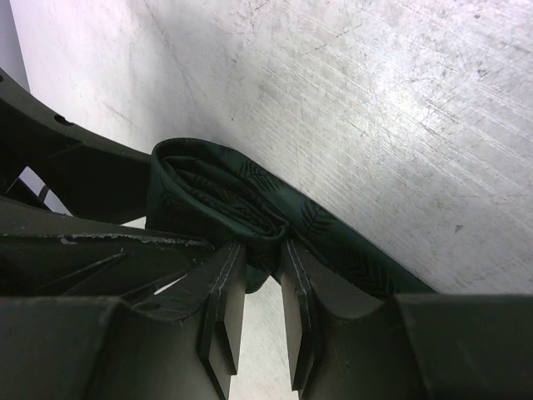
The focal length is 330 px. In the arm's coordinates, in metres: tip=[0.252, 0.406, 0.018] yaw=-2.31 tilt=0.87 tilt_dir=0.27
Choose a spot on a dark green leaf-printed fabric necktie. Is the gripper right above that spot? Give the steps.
Dark green leaf-printed fabric necktie: pixel (210, 193)
Where the gripper would land: (280, 228)
Offset right in the image: about -0.026 m
Offset up in the image: about 0.017 m
Image right, in the arm's axes = (cos(yaw), sin(yaw)) = (cos(-2.31), sin(-2.31)) = (-0.674, -0.739)
Image up, in the arm's axes = (-sin(yaw), cos(yaw)) = (0.739, -0.674)
Move = offset right * image right + offset up * image up = -0.026 * (-0.674, -0.739) + 0.017 * (0.739, -0.674) = (0.030, 0.008) m
Goal = tip + move = (0.252, 0.406) + (0.030, 0.008) = (0.282, 0.414) m
Distance to move = sqrt(0.030^2 + 0.008^2) = 0.031 m
Lined up (within 0.02 m)? 0.031 >= 0.02, so no
